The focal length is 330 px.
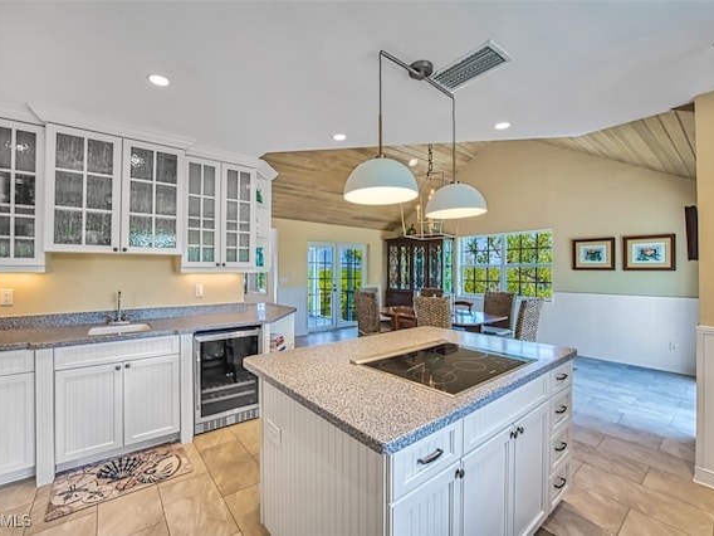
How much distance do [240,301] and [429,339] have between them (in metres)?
2.20

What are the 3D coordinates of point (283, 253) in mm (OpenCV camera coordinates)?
(-1467, -286, 6547)

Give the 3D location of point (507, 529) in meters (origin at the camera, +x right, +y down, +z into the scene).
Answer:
(0.68, 1.18, 1.52)

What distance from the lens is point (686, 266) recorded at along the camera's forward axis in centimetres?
453

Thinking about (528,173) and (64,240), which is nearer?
(64,240)

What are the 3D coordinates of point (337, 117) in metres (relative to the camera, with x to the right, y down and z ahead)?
(-0.15, -1.14, 2.52)

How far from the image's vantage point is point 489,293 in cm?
536

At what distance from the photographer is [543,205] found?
583 centimetres

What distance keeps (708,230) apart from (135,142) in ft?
13.8

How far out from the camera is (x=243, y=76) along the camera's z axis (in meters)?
1.95

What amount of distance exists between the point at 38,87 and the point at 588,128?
397cm

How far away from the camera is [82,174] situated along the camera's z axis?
2.45 m

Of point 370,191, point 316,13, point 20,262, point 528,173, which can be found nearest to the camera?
point 316,13

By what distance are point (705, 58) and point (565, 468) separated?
2.44 m

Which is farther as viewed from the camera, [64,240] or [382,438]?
[64,240]

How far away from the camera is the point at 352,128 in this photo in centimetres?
273

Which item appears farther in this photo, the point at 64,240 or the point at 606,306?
the point at 606,306

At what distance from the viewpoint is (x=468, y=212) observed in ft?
7.60

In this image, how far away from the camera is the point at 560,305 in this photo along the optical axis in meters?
5.62

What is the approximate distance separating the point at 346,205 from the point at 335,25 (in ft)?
16.7

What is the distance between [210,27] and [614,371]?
19.3 feet

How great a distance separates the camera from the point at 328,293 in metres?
7.44

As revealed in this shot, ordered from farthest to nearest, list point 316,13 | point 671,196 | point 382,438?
point 671,196, point 316,13, point 382,438
